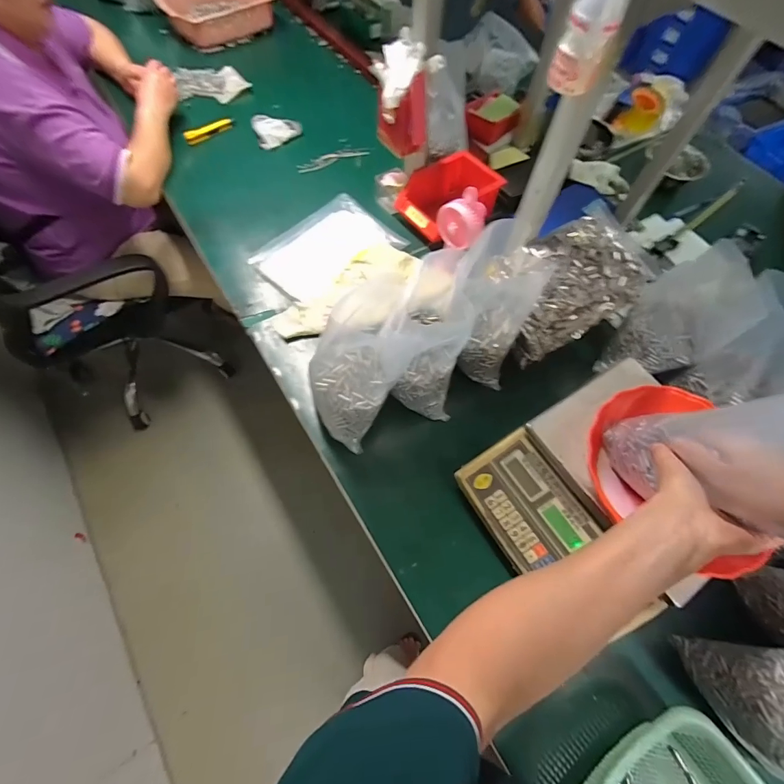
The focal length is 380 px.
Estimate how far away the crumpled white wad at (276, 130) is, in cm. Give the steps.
Edge pixels: (252, 129), (302, 129)
Physical size across the line of sight ≈ 11.7 cm
Size in the image = 302 − 252 = 50 px
Distance from the camera = focal length × physical size ÷ size in the image = 380 × 11.7 ÷ 50 = 88.9 cm
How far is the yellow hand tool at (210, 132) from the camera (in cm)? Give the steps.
Edge pixels: (184, 139), (233, 123)
Physical size across the line of sight ≈ 12.0 cm
Size in the image = √((233 − 184)² + (139 − 123)²) = 52 px
Distance from the camera = focal length × physical size ÷ size in the image = 380 × 12.0 ÷ 52 = 87.7 cm
